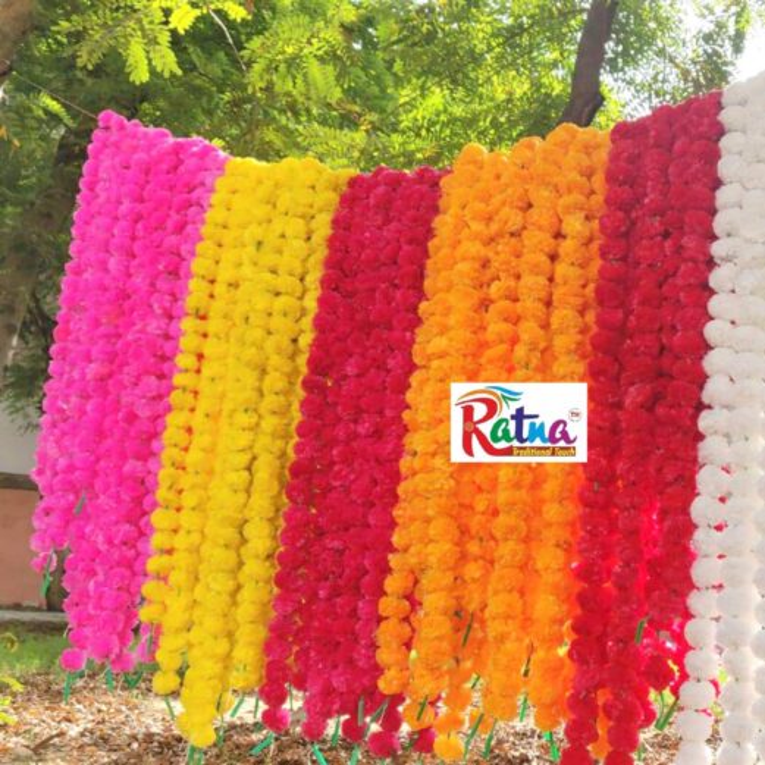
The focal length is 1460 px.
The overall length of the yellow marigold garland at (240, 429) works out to 1.51 m.
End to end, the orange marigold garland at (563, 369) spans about 1.42 m.
